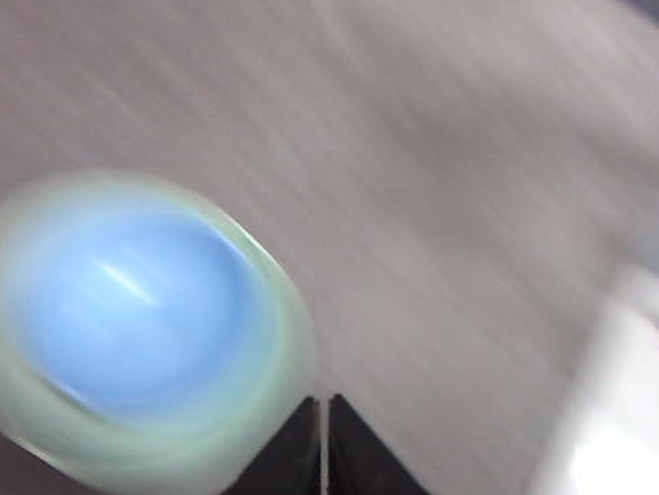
**Question:** does the camera sit more than 38 in from point x=63, y=76
(yes/no)
**Answer:** no

**Question:** Find the distance between the bowl at x=135, y=308 and the camera.
**Answer:** roughly 14.5 in

**Question:** Say whether point x=409, y=466 is located less than 6.2 in from the camera that shot this. (yes/no)
**Answer:** no

